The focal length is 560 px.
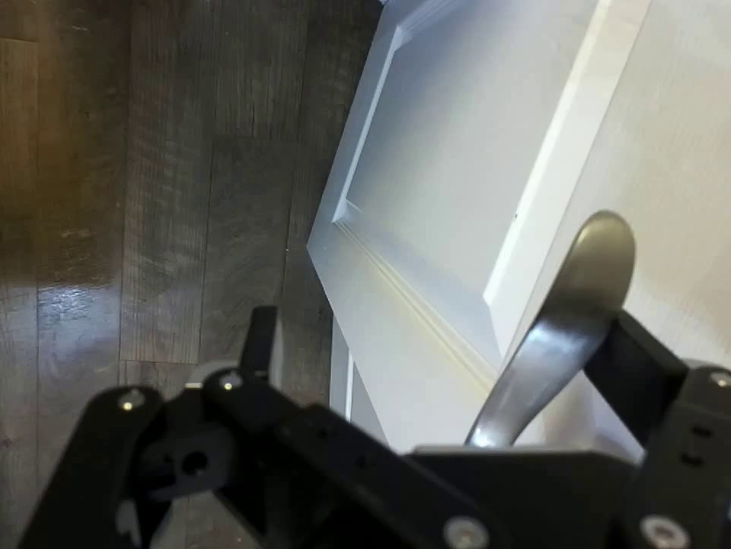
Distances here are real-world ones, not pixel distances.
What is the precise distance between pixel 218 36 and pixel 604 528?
1050 millimetres

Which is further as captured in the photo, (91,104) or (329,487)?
(91,104)

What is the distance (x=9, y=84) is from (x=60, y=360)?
0.514 metres

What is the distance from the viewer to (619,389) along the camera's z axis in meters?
0.146

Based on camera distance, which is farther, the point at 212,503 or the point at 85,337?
the point at 212,503

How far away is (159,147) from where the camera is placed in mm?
1005

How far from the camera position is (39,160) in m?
0.974

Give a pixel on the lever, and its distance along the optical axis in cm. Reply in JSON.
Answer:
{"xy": [560, 328], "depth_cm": 15.4}

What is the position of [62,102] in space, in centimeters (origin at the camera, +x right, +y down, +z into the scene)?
(-53.6, -30.4, 95.9)

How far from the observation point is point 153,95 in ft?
3.227

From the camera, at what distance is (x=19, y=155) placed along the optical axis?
0.966 meters

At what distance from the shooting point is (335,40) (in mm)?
1017

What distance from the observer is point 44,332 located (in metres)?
1.043

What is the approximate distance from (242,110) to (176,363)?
511 millimetres

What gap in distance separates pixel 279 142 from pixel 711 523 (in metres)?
1.030

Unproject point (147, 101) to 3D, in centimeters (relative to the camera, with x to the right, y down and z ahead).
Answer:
(-39.3, -31.2, 98.4)

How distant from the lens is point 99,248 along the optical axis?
1.027 m

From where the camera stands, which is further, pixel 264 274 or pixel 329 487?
pixel 264 274
